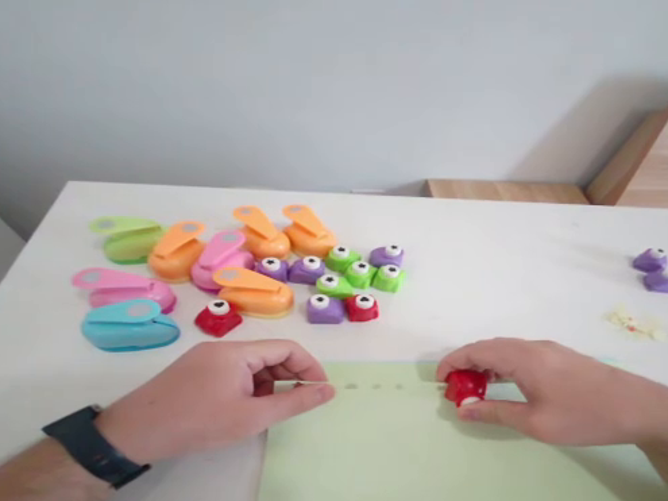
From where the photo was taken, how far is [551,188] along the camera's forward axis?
1069 millimetres

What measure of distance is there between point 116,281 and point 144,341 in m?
0.07

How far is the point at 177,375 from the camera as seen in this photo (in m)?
0.25

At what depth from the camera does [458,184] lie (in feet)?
3.46

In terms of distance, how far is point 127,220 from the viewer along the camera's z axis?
39.3 centimetres

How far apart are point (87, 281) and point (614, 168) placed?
1.06 metres

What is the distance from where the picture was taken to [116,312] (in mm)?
318

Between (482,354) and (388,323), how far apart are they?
0.402 ft

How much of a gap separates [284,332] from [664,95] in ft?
3.50

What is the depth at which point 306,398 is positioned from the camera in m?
0.26

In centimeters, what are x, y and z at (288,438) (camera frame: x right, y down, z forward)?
(-3.2, 16.8, 26.4)

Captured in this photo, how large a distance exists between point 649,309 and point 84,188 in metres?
0.61

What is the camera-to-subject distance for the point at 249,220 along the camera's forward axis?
1.344 ft

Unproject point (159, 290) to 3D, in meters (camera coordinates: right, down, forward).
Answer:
(-0.141, 0.045, 0.360)

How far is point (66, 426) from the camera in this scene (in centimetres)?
21.4

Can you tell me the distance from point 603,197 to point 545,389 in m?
0.97

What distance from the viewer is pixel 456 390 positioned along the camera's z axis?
0.28m

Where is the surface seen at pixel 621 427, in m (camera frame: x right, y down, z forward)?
(0.158, 0.126, 0.194)
